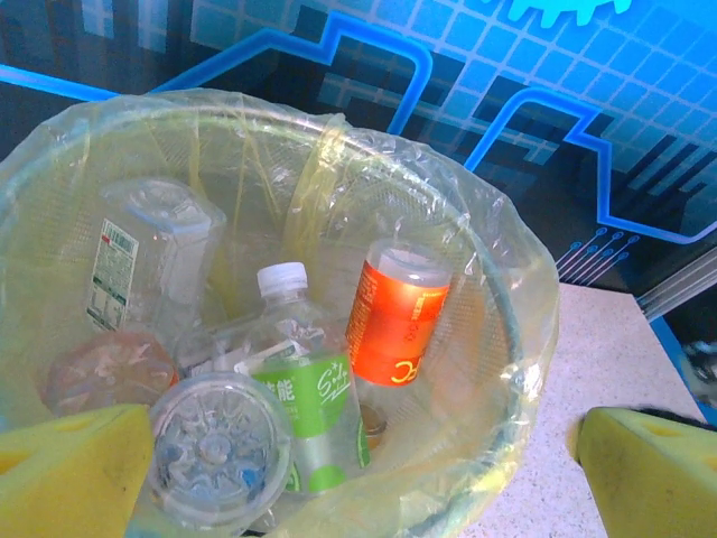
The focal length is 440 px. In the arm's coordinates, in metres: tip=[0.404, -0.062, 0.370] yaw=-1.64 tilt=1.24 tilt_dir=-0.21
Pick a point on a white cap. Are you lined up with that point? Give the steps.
White cap: pixel (282, 277)
Spot straight below the gripper: (260, 526)
Offset right in the image: about -0.003 m
Offset up in the image: about 0.150 m
Image right, in the arm's axes = (cos(yaw), sin(yaw)) = (cos(-1.64), sin(-1.64)) = (-0.069, -0.998)
Image up, in the arm's axes = (-sin(yaw), cos(yaw)) = (0.998, -0.069)
Move = offset right * image right + offset up * image up = -0.003 * (-0.069, -0.998) + 0.150 * (0.998, -0.069) = (0.150, -0.007) m
Goal = tip + move = (0.404, -0.062) + (0.150, -0.007) = (0.554, -0.069) m
Distance to move = sqrt(0.150^2 + (-0.007)^2) = 0.150 m
Lined up (within 0.02 m)? 0.150 >= 0.02, so no
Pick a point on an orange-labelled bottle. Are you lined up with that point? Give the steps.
Orange-labelled bottle: pixel (404, 283)
Spot straight below the gripper: (260, 526)
Offset right in the image: about 0.065 m
Offset up in the image: about 0.136 m
Image right, in the arm's axes = (cos(yaw), sin(yaw)) = (cos(-1.64), sin(-1.64)) = (-0.069, -0.998)
Image up, in the arm's axes = (-sin(yaw), cos(yaw)) = (0.998, -0.069)
Move = offset right * image right + offset up * image up = 0.065 * (-0.069, -0.998) + 0.136 * (0.998, -0.069) = (0.131, -0.074) m
Goal = tip + move = (0.404, -0.062) + (0.131, -0.074) = (0.535, -0.136) m
Distance to move = sqrt(0.131^2 + (-0.074)^2) = 0.150 m
Lined up (within 0.02 m)? 0.150 >= 0.02, so no
